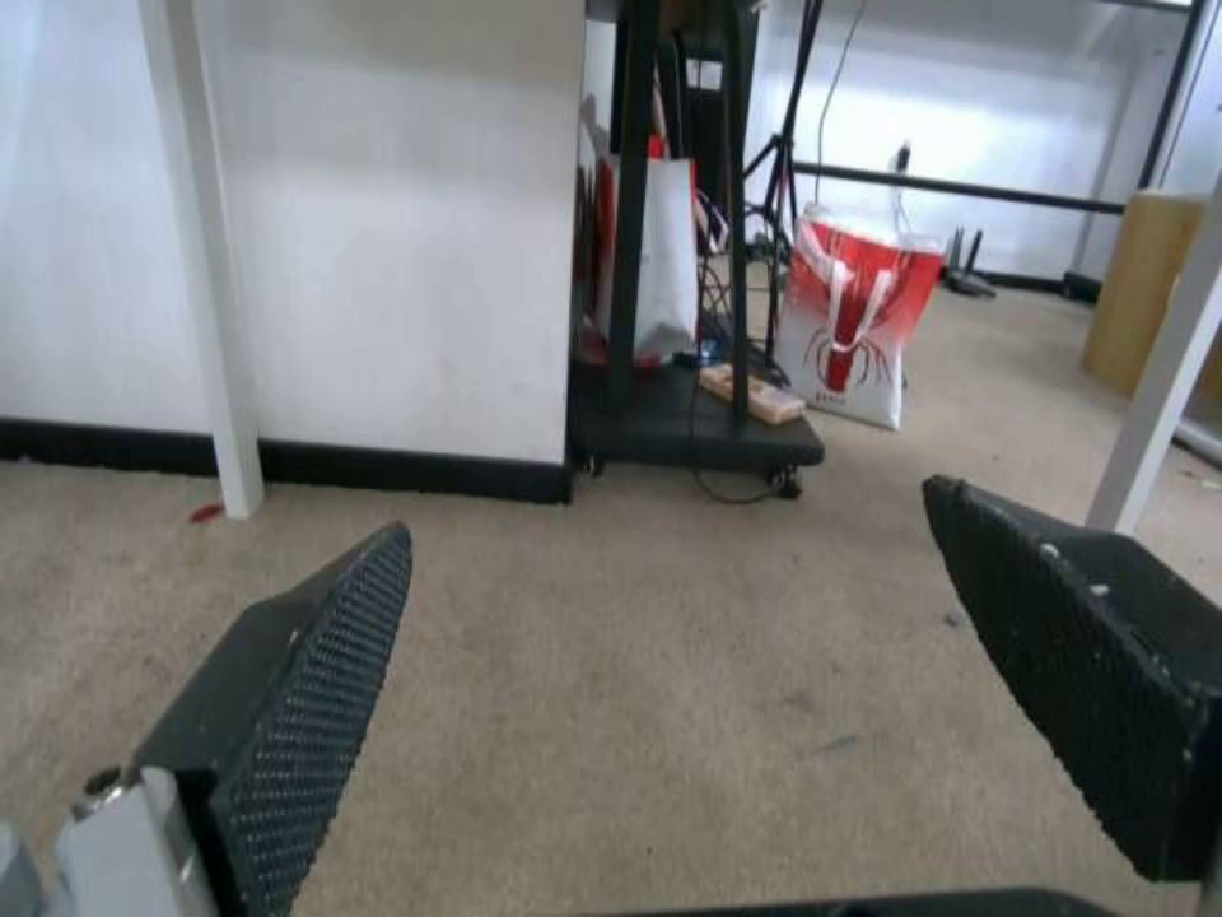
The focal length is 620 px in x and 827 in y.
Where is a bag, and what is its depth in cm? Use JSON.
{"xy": [863, 278], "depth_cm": 122.6}
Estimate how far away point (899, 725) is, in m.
0.64
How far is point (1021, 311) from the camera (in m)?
2.49
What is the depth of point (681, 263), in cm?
104.0
